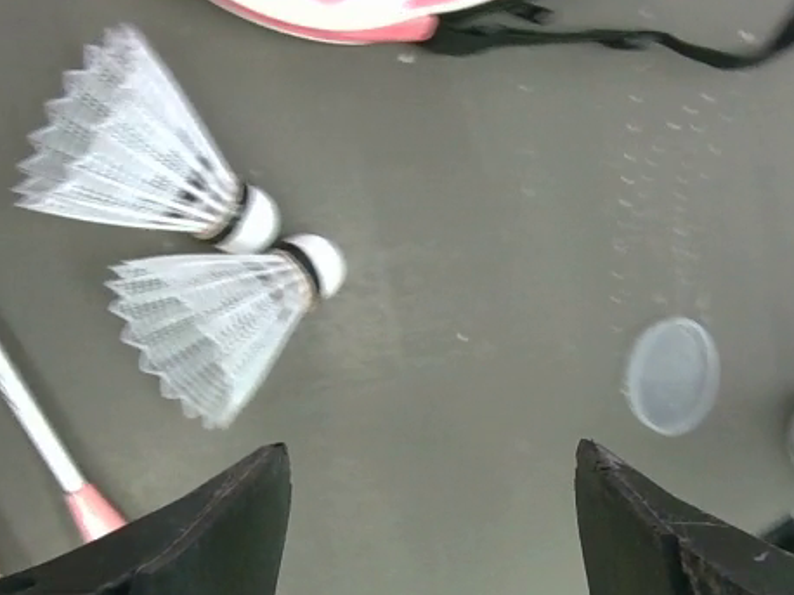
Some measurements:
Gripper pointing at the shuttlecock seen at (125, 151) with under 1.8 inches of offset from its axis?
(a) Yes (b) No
b
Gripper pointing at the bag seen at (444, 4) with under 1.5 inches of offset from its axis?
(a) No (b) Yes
b
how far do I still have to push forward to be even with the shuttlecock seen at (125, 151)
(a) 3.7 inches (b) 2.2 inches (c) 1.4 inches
a
